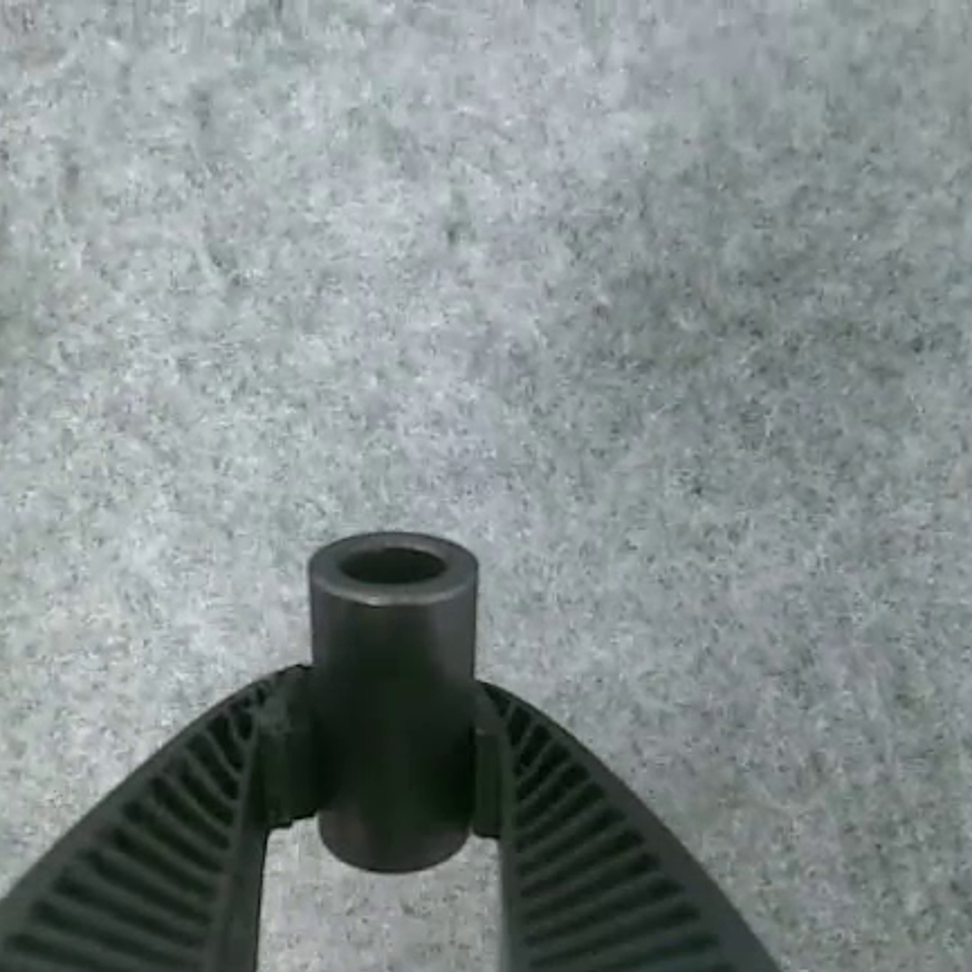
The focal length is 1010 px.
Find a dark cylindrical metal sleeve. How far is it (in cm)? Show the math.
Position in the image: (402, 764)
Opposite edges: (393, 533), (393, 872)
Size in pixels = 872 - 533 = 339 px
Physical size ≈ 4.3 cm
Distance from the camera = focal length * physical size / size in pixels = 1010 * 4.3 / 339 = 12.8 cm
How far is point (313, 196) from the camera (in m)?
0.242
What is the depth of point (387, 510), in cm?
24.0
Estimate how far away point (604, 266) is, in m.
0.235
